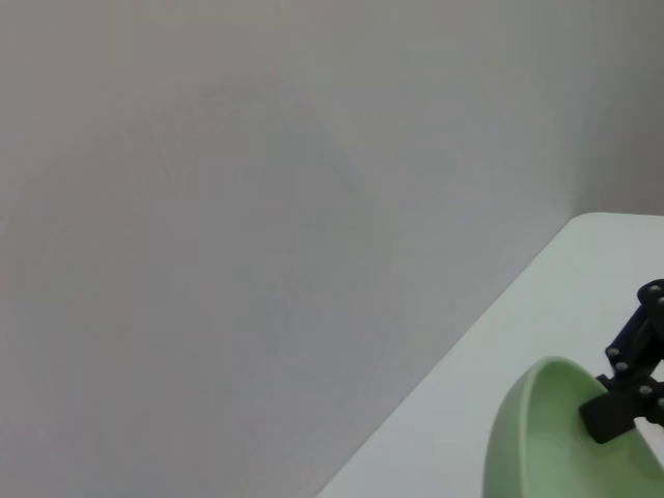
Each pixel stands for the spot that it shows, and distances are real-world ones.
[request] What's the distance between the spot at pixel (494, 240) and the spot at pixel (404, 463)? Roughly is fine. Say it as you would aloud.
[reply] Two hundred sixty-nine millimetres.
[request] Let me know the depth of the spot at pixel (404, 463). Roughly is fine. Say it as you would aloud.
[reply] Five hundred forty-one millimetres.
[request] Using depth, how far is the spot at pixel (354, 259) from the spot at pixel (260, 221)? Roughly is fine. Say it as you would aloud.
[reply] One hundred eight millimetres.
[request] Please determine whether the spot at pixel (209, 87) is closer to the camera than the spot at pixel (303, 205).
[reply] Yes.
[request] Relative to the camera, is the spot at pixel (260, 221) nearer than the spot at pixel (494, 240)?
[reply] Yes.
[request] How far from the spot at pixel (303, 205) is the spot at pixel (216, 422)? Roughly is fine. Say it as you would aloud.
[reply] One hundred seventy-four millimetres.
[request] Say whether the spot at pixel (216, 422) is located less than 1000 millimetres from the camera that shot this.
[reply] Yes.
